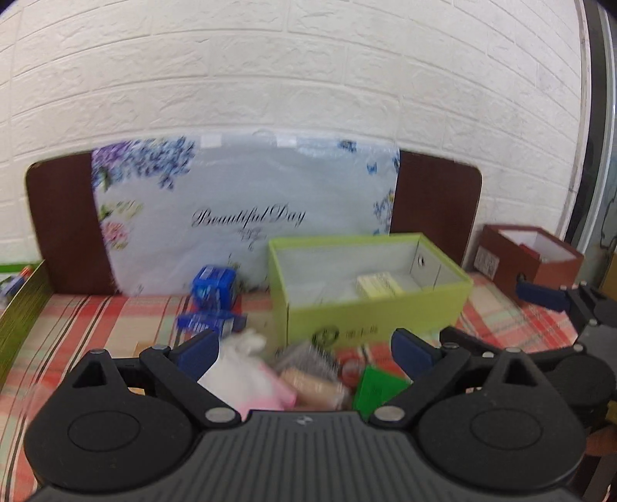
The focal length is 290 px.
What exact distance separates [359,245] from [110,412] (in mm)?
450

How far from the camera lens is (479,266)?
1.853ft

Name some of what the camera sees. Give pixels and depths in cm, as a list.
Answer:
- pink-white pack (247, 375): 26.1 cm
- green pack (376, 390): 28.0 cm
- yellow medicine box (380, 284): 47.0 cm
- red-brown box (532, 259): 41.4 cm
- lime-green open box (371, 317): 34.7 cm

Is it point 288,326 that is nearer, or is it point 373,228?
point 288,326

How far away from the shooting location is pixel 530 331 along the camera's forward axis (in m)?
0.40

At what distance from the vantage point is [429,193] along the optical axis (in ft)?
1.53

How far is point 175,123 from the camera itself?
355mm

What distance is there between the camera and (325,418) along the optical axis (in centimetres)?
5.9

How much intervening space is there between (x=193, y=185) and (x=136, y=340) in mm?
236

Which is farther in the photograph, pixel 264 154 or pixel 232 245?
pixel 232 245

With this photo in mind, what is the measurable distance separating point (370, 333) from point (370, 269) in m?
0.16

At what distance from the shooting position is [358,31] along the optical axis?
331 millimetres

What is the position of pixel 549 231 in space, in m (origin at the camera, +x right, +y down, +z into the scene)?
(0.753, -0.092, 0.636)

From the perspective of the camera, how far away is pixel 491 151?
0.47 m

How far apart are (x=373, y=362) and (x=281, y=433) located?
0.33 m

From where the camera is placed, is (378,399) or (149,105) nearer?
(378,399)

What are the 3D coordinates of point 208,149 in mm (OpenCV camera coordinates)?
(-135, -157, 365)

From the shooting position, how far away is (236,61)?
32.9cm
